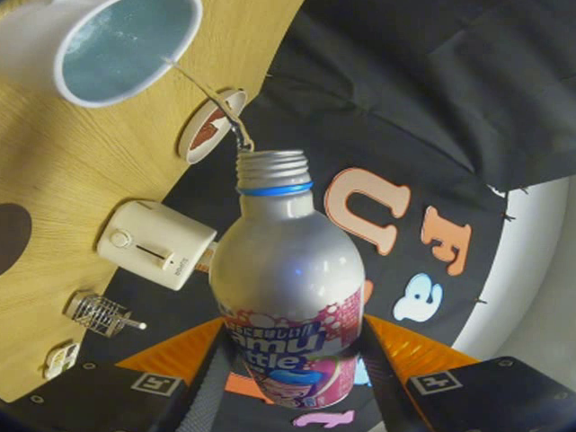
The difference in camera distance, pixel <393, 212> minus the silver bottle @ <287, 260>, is 79 cm.
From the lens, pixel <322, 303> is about 10 cm away.
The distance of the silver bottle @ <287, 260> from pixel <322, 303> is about 2 cm.
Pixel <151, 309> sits 69 cm from the camera.
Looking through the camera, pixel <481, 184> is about 100 cm away.
